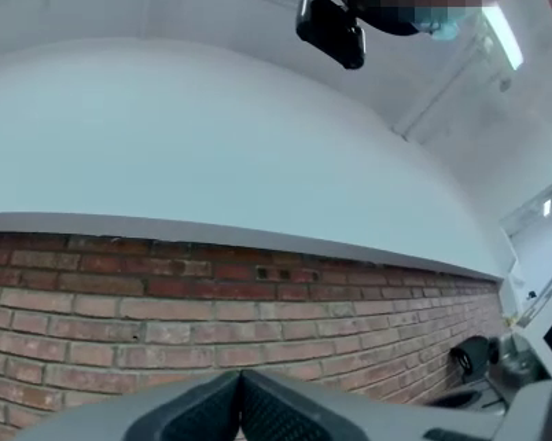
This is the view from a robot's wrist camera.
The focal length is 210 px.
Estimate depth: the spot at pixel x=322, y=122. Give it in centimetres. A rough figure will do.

111 centimetres

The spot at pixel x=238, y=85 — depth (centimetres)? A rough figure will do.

100 centimetres

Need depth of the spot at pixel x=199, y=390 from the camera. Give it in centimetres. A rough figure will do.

6 centimetres

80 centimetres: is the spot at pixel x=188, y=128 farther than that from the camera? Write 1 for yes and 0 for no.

0

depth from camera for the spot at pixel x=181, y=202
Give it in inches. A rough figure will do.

18 inches

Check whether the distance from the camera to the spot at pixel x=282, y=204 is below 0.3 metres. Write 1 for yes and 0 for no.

0

